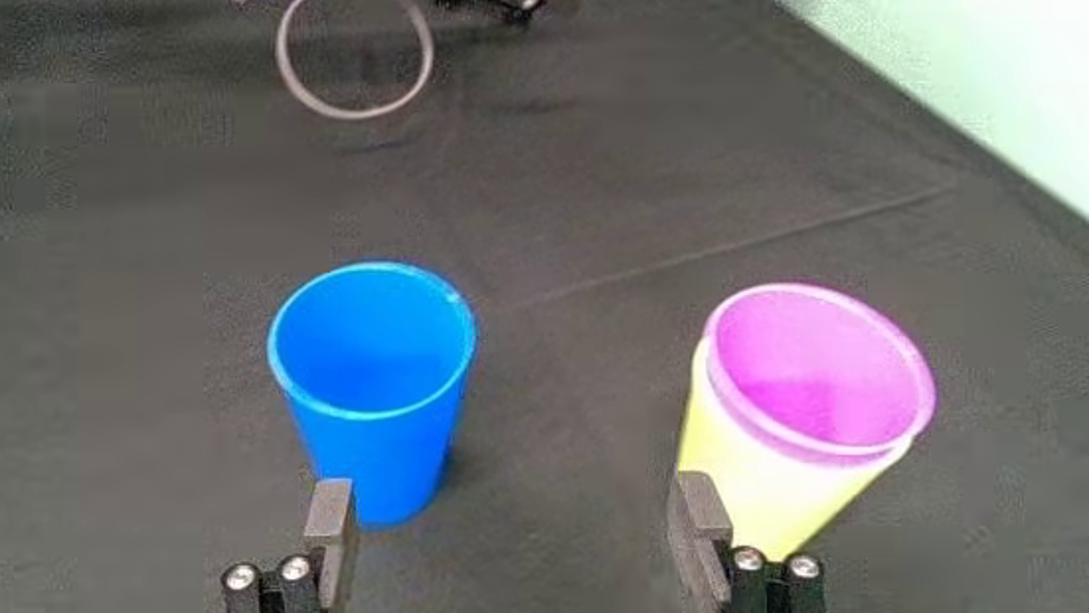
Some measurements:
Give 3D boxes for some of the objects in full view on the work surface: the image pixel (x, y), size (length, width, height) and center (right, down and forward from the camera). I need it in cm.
- blue plastic cup: [370, 362], [6.4, 6.3, 8.2], [-5.8, 3.6, 27.2] cm

